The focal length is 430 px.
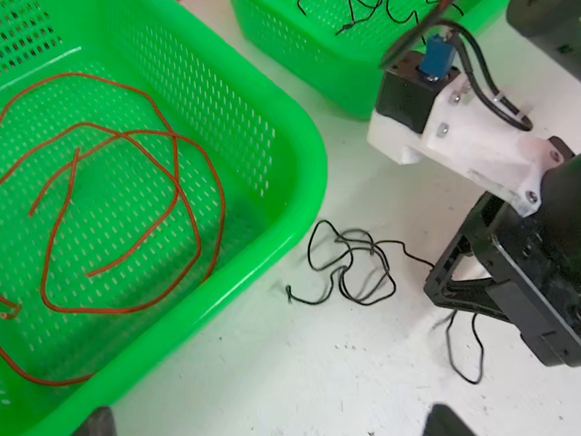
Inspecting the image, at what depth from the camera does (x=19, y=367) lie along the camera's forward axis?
287 millimetres

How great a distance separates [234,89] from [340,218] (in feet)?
0.41

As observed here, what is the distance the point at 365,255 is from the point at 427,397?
9.6 cm

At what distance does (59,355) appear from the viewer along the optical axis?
0.29m

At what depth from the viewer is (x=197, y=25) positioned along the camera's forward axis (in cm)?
31.7

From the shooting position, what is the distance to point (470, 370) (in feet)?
0.97

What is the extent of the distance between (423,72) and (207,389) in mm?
221

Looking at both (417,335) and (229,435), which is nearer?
(229,435)

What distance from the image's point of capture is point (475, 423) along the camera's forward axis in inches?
11.03

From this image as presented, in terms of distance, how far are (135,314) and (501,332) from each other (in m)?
0.25

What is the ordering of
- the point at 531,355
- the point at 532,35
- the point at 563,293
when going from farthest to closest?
the point at 531,355, the point at 563,293, the point at 532,35

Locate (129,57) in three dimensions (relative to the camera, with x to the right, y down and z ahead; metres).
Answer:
(-0.158, -0.148, 0.410)

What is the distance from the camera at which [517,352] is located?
11.81 inches

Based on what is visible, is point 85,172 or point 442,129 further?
point 85,172

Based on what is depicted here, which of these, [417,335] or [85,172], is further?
[85,172]

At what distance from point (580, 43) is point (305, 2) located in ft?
1.29

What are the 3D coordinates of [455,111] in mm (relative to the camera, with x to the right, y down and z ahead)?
(77, -47, 205)

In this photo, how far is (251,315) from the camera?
0.31 metres

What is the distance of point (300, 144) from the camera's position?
0.864ft

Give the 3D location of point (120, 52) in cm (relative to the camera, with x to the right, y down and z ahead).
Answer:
(-17.0, -15.6, 41.7)

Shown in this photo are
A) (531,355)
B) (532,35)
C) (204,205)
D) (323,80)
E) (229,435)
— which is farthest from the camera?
(323,80)

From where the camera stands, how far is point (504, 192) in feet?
0.66

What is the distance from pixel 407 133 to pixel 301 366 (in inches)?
6.31
